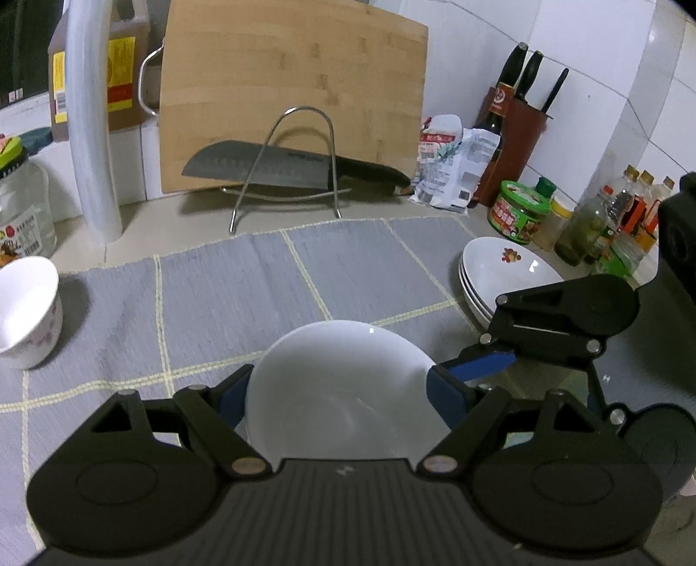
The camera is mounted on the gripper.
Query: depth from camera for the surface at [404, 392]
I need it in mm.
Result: The surface at [404, 392] sits about 171 millimeters away.
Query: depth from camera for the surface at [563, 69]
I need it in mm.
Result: The surface at [563, 69] sits about 423 millimeters away.
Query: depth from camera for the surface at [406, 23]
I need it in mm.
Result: The surface at [406, 23] sits about 342 millimeters away.
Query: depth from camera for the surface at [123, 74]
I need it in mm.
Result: The surface at [123, 74] sits about 248 millimeters away.
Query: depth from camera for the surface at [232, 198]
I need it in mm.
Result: The surface at [232, 198] sits about 413 millimeters away.
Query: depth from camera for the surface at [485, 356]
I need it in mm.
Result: The surface at [485, 356] sits about 157 millimeters away.
